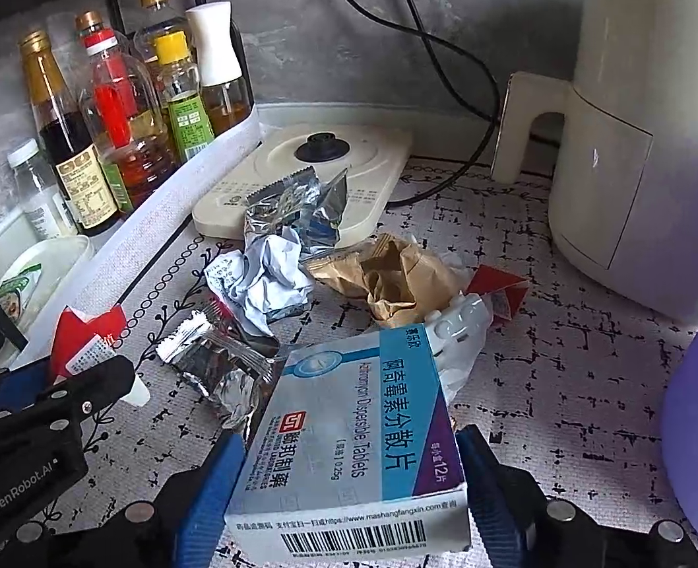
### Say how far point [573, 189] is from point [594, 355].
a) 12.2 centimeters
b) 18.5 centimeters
a

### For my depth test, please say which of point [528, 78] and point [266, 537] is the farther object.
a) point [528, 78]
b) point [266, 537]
a

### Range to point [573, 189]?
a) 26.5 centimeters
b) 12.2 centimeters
a

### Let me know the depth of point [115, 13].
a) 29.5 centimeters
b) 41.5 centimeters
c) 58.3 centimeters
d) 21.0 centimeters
b

